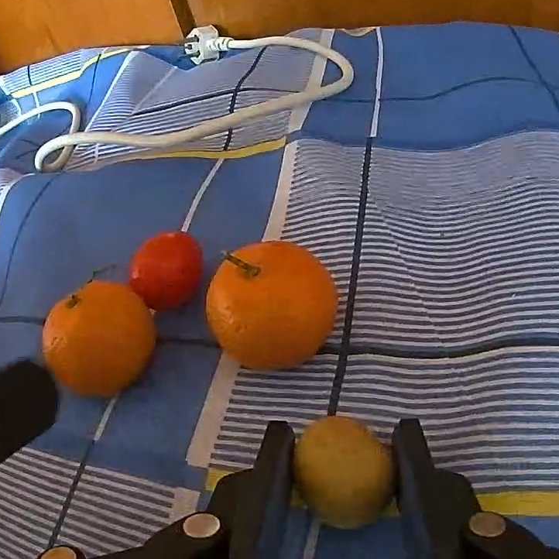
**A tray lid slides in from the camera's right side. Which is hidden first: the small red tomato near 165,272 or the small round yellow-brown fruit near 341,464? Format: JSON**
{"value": "the small round yellow-brown fruit"}

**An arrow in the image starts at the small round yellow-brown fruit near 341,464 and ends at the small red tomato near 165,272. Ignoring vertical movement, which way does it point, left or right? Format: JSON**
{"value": "left"}

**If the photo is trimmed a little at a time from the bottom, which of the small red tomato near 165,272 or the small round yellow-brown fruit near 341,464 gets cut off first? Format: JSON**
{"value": "the small round yellow-brown fruit"}

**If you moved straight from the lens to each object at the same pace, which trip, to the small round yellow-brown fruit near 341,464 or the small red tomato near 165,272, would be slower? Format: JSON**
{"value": "the small red tomato"}

